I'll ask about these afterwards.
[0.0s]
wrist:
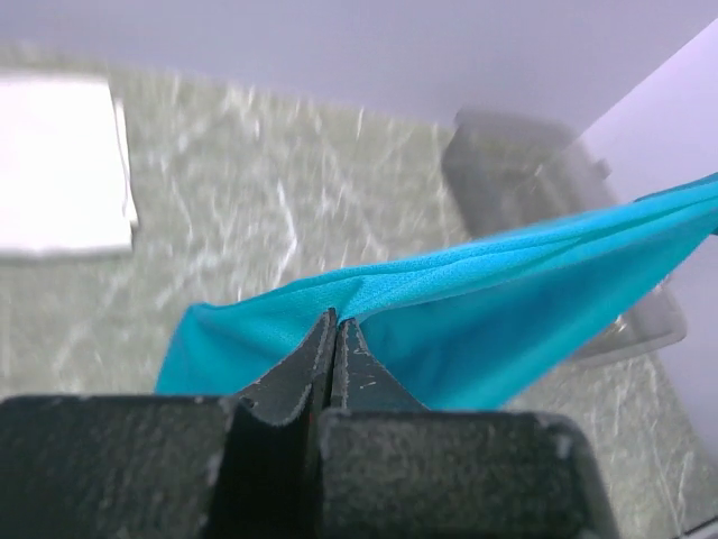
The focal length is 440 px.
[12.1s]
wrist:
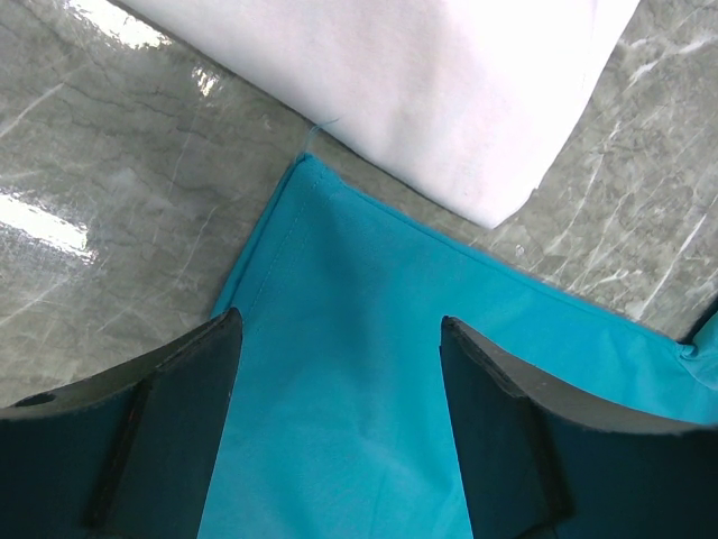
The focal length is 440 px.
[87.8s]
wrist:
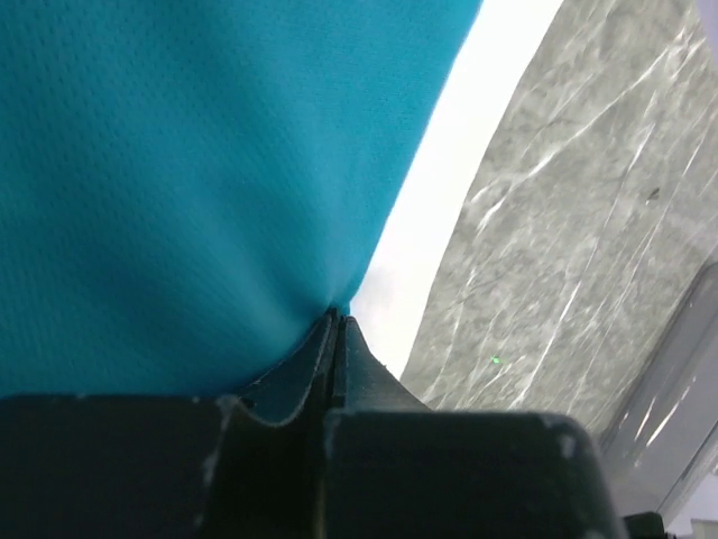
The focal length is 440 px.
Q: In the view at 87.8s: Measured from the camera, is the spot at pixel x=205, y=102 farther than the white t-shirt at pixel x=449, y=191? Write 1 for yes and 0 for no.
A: 0
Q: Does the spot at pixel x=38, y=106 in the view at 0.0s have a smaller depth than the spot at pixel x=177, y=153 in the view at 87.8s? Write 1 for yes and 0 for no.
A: 0
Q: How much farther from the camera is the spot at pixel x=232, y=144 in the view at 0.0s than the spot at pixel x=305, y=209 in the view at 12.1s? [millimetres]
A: 381 millimetres.
